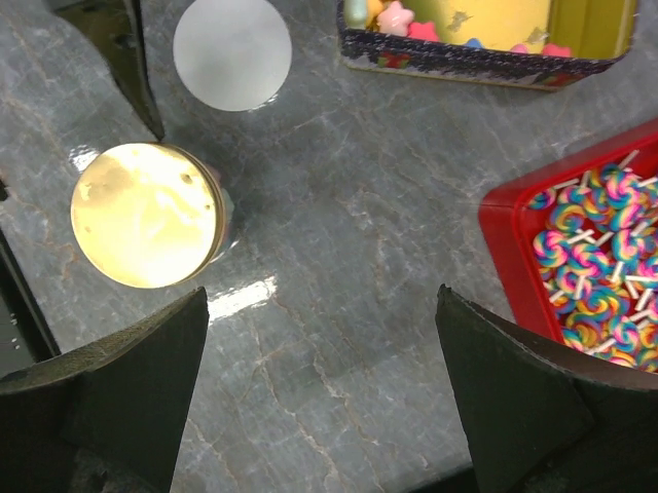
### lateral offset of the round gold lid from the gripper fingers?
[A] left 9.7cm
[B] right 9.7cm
A

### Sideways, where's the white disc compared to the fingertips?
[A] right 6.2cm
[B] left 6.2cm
B

